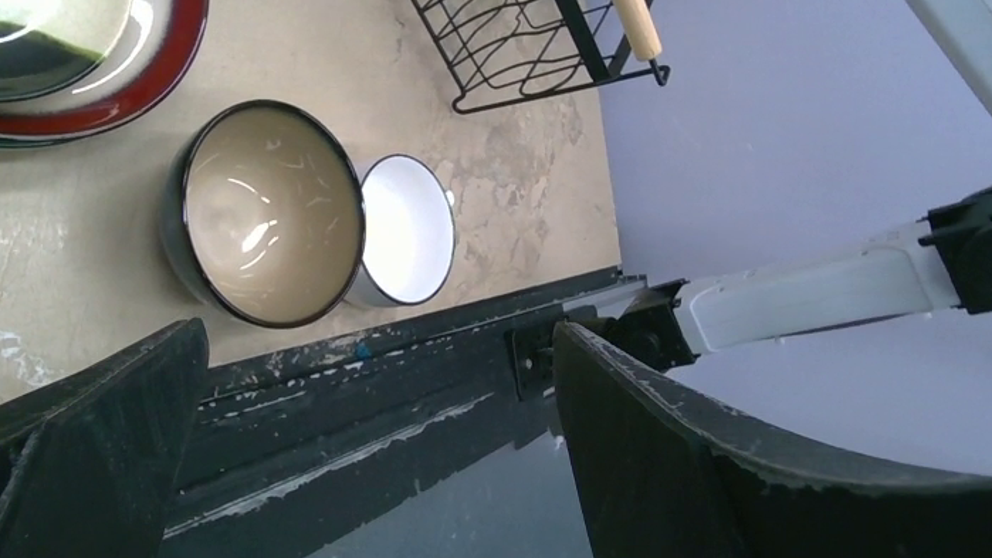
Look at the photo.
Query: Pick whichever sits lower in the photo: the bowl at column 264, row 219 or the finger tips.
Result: the finger tips
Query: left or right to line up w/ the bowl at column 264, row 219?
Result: left
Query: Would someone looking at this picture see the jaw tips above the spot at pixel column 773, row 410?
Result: yes
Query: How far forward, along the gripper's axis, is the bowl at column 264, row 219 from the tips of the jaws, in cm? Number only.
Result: 18
